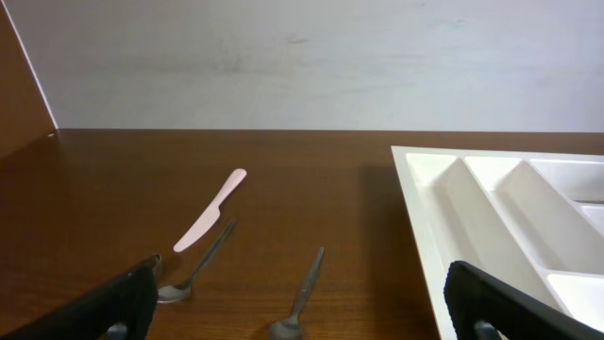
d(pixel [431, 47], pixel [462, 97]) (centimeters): 11.6
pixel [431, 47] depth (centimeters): 53.5
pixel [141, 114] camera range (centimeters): 61.4
